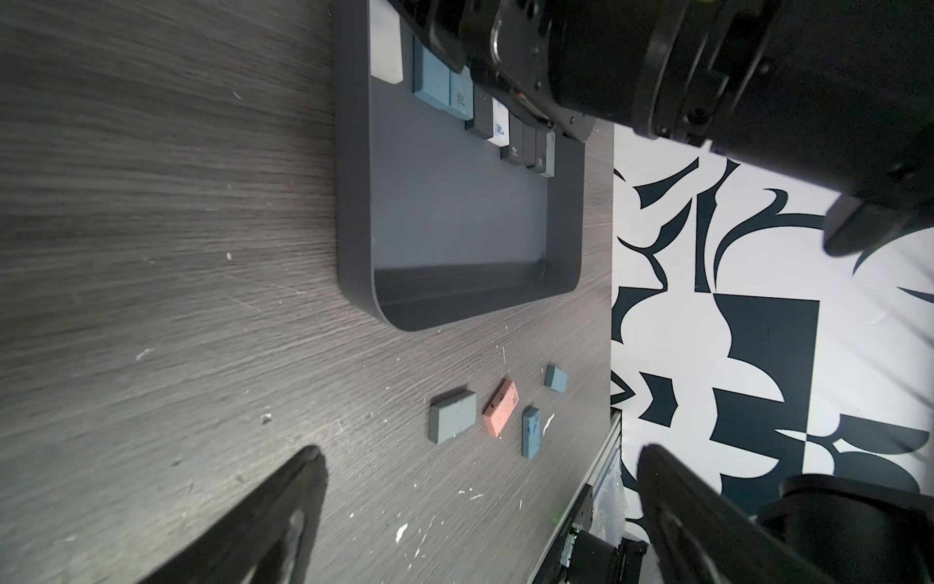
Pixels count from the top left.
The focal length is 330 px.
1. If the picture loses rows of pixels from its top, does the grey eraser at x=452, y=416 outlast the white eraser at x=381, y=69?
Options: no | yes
yes
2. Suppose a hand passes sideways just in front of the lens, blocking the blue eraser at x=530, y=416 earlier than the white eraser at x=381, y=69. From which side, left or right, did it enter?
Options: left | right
right
